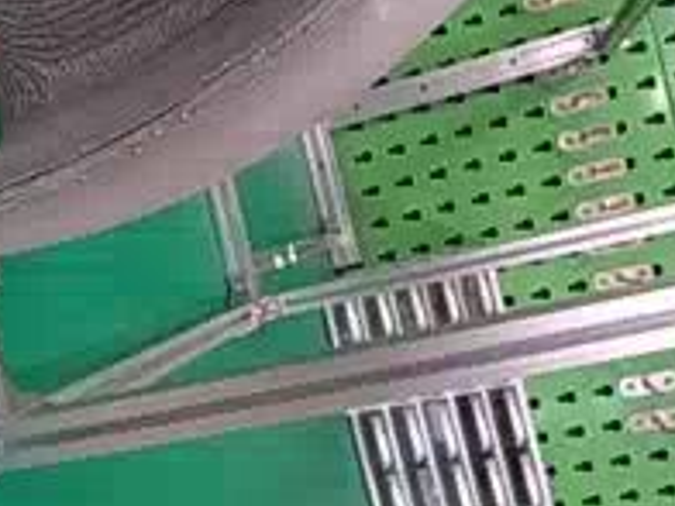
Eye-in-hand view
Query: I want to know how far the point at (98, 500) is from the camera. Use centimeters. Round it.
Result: 41 cm
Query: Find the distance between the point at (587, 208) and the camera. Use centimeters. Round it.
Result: 105 cm
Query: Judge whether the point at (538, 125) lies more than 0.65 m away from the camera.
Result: yes
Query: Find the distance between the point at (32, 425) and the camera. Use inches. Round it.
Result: 12 in
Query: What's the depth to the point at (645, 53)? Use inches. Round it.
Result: 40 in
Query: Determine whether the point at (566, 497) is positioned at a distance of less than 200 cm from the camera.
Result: yes
